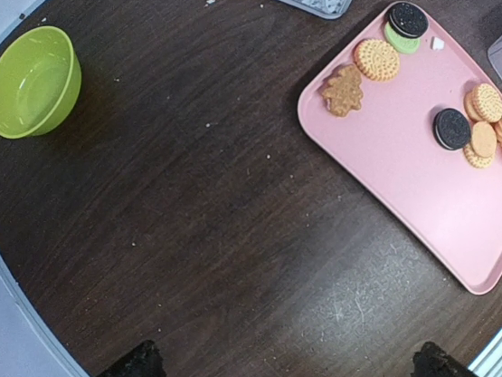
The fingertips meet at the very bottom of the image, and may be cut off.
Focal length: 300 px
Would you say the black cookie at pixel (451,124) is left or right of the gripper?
right
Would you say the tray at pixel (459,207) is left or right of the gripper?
right
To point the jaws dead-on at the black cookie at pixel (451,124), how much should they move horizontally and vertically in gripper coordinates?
6.9 inches right and 1.9 inches up
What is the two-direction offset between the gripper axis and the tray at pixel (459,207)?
7.4 inches right and 1.5 inches down
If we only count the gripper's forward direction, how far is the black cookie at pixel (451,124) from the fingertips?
9.2 inches
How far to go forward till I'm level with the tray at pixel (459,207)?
8.3 inches
